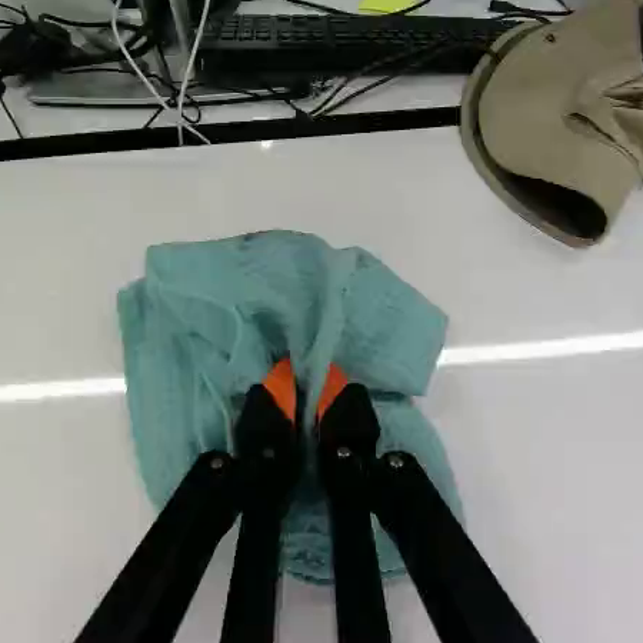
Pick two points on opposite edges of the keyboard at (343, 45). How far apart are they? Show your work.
Real size ≈ 31.9 cm
Endpoints: (200, 45), (489, 45)
Size in pixels = 489 - 200 = 289 px
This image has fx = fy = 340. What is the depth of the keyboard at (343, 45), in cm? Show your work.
Distance = focal length * real size / size in pixels = 340 * 31.9 / 289 = 37.5 cm
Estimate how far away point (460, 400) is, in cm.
21.1
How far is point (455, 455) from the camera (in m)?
0.194
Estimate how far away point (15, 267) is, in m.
0.260
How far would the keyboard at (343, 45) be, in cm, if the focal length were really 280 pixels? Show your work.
Distance = focal length * real size / size in pixels = 280 * 31.9 / 289 = 30.9 cm
